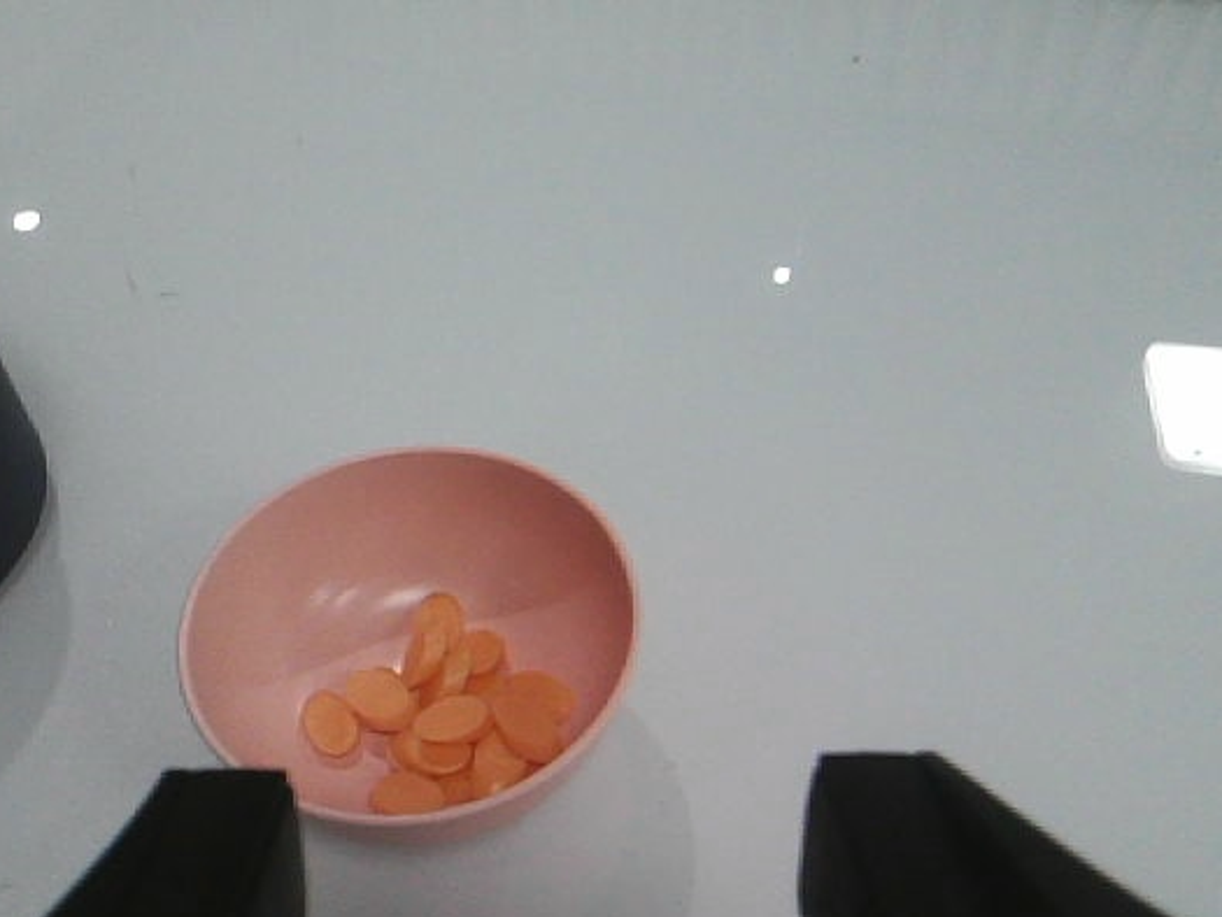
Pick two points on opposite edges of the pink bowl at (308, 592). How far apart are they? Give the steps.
Real span ~ 13.3 cm
Edges: (180, 641), (636, 641)
Span in the image = 636 - 180 = 456 px
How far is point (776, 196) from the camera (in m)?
0.559
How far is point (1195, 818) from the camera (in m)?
0.350
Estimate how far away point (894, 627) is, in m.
0.397
